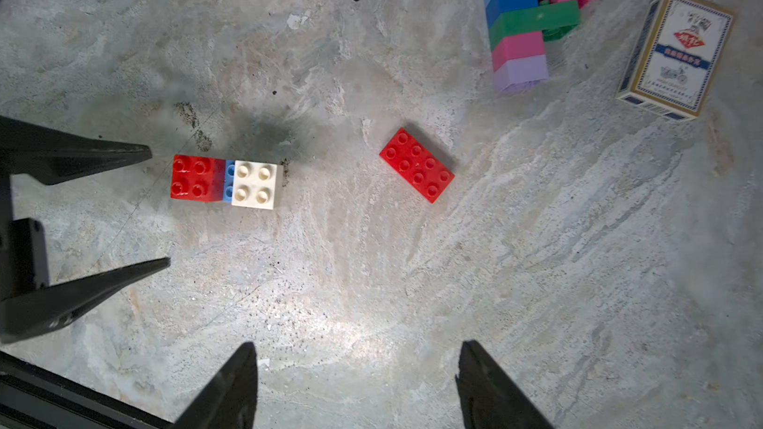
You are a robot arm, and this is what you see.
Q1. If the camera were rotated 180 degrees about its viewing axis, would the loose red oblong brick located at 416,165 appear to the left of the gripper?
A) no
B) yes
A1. B) yes

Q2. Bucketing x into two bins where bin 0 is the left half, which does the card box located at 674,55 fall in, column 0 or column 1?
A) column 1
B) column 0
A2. A) column 1

